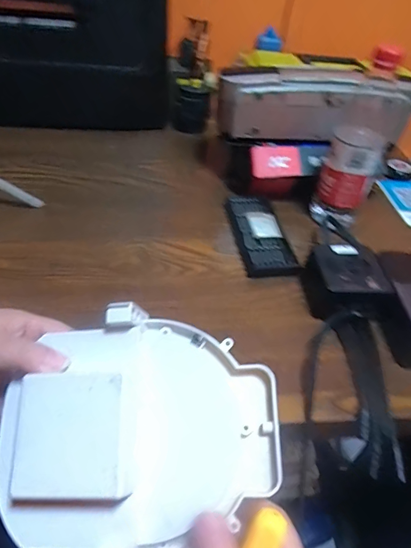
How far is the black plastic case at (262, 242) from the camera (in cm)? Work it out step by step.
Edge pixels: (247, 196), (275, 277)
True size ≈ 11.5 cm
Apparent size = √((275 − 247)² + (277 − 196)²) = 86 px
Focal length ≈ 420 px
Distance from the camera = focal length × true size / apparent size = 420 × 11.5 / 86 = 56.2 cm
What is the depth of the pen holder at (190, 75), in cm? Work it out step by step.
Edge pixels: (191, 17), (193, 134)
True size ≈ 21.8 cm
Apparent size = √((193 − 191)² + (134 − 17)²) = 117 px
Distance from the camera = focal length × true size / apparent size = 420 × 21.8 / 117 = 78.3 cm
